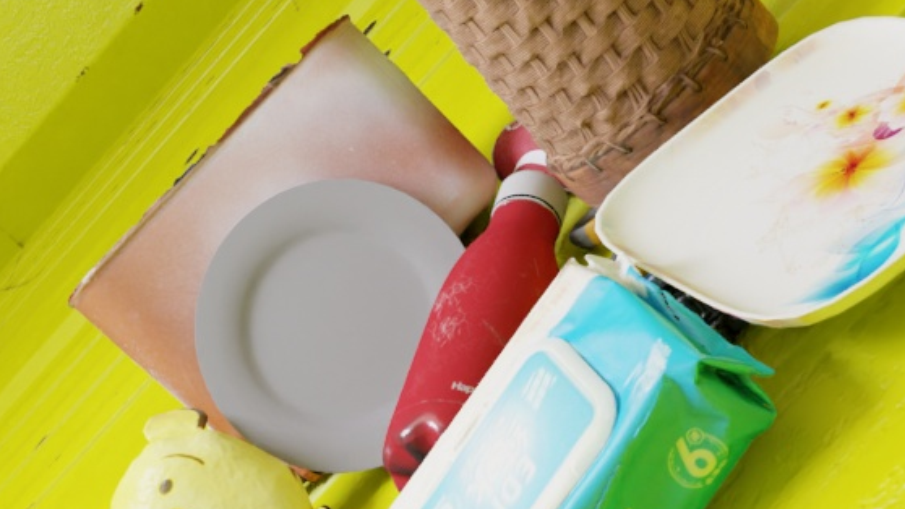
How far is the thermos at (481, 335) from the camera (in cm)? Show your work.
Opposite edges: (556, 178), (385, 469)
Actual size across the view: about 19.0 cm
Size in the image = sqrt((556 - 385)^2 + (469 - 178)^2) = 338 px
Focal length: about 1490 px
Distance = focal length * actual size / size in the image = 1490 * 19.0 / 338 = 83.8 cm
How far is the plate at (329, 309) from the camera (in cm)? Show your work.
Opposite edges: (380, 183), (277, 458)
Actual size across the view: about 17.9 cm
Size in the image = sqrt((380 - 277)^2 + (458 - 183)^2) = 294 px
Distance = focal length * actual size / size in the image = 1490 * 17.9 / 294 = 90.7 cm
